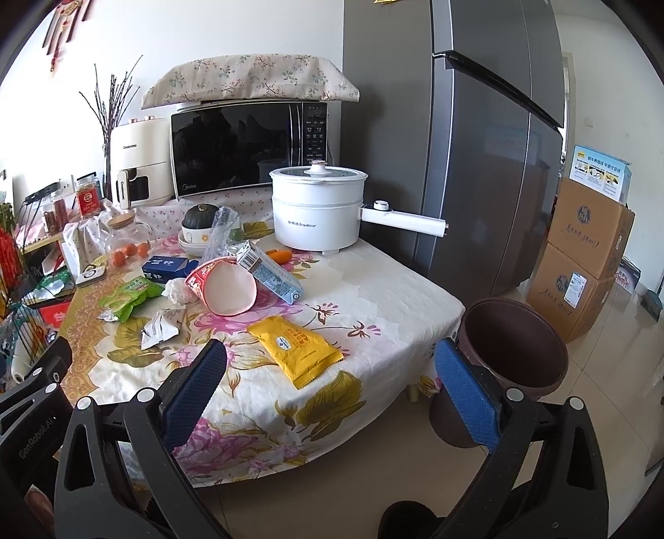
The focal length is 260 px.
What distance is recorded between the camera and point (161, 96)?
1.346ft

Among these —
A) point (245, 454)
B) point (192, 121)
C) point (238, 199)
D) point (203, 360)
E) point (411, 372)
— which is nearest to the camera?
point (203, 360)

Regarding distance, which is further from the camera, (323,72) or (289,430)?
(323,72)

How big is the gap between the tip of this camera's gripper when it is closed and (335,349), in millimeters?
202

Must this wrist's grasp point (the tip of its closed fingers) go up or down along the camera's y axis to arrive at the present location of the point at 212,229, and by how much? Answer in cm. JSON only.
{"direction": "up", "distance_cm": 12.1}

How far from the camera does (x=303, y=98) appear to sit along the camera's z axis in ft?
1.92

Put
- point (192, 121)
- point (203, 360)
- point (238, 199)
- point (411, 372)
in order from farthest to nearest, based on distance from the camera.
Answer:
point (238, 199) → point (192, 121) → point (411, 372) → point (203, 360)

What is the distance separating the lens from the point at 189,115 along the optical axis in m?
0.50

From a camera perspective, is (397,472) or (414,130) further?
(414,130)

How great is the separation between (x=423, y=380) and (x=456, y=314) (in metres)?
0.17

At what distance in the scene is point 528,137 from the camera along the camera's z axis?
22.46 inches

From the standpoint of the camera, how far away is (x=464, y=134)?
0.48m

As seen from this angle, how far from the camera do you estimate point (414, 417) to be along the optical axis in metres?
0.53

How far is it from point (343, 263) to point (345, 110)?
0.71 metres

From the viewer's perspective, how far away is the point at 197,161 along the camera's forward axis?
580 mm

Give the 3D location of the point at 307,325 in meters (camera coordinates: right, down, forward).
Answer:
(-0.037, 0.082, 0.380)

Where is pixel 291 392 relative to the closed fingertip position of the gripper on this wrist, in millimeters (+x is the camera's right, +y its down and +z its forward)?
(-48, 106, 143)

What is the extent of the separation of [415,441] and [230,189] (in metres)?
0.81

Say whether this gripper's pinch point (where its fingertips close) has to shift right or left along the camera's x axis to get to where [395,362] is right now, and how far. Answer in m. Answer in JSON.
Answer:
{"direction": "right", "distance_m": 0.090}

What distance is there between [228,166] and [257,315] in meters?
0.46

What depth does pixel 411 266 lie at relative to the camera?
0.71 metres

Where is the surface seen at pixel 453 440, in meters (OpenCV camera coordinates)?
(0.280, 0.392, 0.444)

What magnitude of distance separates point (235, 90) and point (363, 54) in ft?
1.63

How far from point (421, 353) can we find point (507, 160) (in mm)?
627

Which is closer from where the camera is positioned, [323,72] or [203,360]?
[203,360]

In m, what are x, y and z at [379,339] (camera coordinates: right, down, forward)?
(0.069, 0.099, 0.356)

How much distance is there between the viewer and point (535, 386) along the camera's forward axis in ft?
1.26
